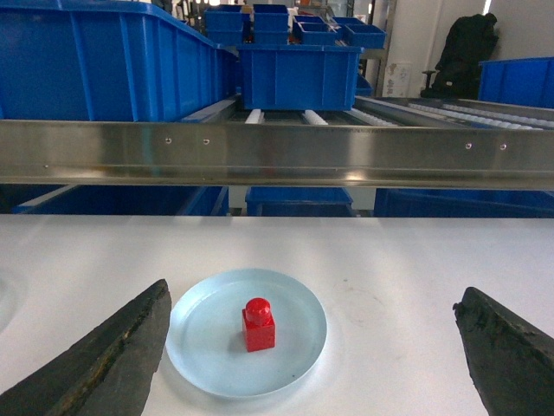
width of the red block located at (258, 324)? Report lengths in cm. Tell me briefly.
Somewhere near 3.3 cm.

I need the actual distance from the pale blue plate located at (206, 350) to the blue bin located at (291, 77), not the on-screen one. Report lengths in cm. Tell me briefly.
Looks like 78.6 cm.

